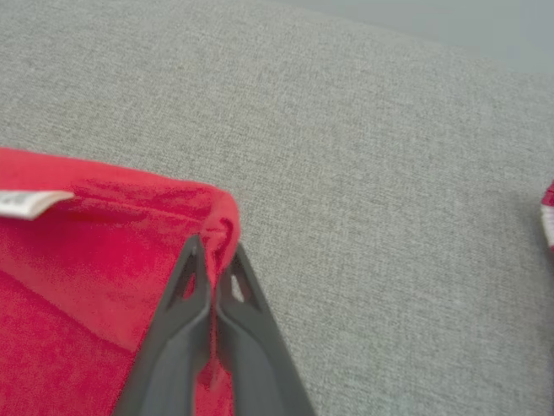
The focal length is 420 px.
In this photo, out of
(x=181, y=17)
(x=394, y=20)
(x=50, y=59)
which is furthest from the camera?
(x=394, y=20)

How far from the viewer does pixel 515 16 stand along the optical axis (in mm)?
561

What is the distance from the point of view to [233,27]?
25.8cm

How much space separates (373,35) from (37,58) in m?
0.208

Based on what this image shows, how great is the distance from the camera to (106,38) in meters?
0.221

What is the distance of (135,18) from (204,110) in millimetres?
89

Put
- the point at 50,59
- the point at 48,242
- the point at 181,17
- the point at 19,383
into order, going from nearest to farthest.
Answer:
the point at 19,383 → the point at 48,242 → the point at 50,59 → the point at 181,17

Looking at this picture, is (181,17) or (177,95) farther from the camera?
(181,17)

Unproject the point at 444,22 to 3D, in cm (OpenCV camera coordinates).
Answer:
(20.8, -23.5, 57.5)

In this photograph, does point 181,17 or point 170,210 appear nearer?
point 170,210

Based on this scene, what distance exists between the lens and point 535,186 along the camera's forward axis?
0.231m

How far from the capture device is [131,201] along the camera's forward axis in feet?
0.477

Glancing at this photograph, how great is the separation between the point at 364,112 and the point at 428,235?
0.246ft

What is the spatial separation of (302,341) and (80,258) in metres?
0.084

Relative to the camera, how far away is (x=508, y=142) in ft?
0.813

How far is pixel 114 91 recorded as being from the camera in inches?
7.76

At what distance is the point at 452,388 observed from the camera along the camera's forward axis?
0.158 m

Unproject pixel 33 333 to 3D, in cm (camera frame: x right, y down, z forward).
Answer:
(-8.1, 4.3, 12.7)

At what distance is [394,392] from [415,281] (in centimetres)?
4.6

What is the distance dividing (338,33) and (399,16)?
0.344 metres

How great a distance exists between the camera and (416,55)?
28.5cm

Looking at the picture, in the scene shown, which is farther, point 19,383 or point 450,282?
point 450,282

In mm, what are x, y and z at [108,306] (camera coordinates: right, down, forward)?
(-57, 34, 135)
